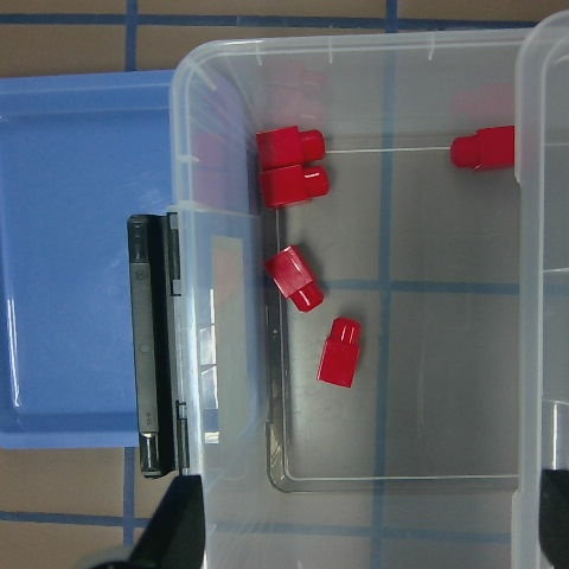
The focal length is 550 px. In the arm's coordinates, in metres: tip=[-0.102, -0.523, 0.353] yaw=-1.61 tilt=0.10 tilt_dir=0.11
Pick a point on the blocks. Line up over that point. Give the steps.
Blocks: pixel (340, 351)
Where the gripper would land: (349, 349)
Offset right in the picture: about -0.008 m
Offset up in the picture: about -0.001 m
Picture right, in the arm's axes = (cos(yaw), sin(yaw)) = (cos(-1.61), sin(-1.61)) = (-0.039, -0.999)
Picture up, in the arm's axes = (-sin(yaw), cos(yaw)) = (0.999, -0.039)
Move = offset right * picture right + offset up * picture up = -0.008 * (-0.039, -0.999) + (-0.001) * (0.999, -0.039) = (-0.001, 0.008) m
Goal = tip + move = (-0.102, -0.523) + (-0.001, 0.008) = (-0.103, -0.515) m
Distance to move = sqrt((-0.001)^2 + 0.008^2) = 0.008 m
Already lined up (within 0.02 m)? 0.008 < 0.02, so yes
